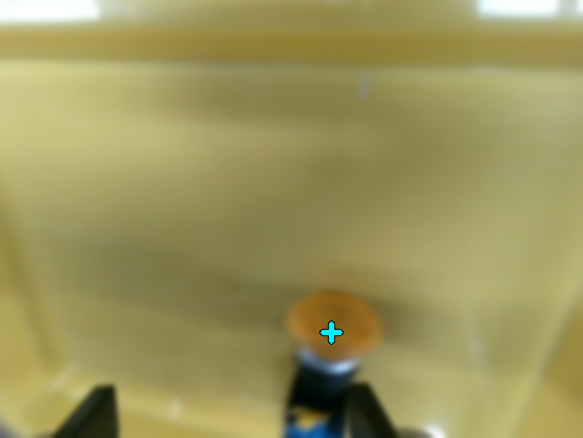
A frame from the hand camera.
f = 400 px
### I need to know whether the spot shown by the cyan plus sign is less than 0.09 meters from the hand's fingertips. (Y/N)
Y

